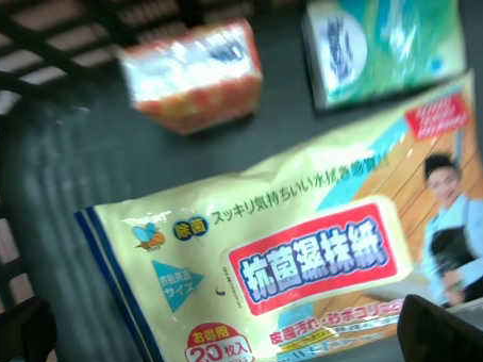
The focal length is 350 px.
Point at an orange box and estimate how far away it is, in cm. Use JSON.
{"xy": [193, 73], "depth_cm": 13.9}
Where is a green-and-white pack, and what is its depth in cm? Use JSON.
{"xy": [381, 48], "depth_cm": 18.4}
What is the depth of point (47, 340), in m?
0.093
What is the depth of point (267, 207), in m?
0.184
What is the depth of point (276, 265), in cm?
18.4
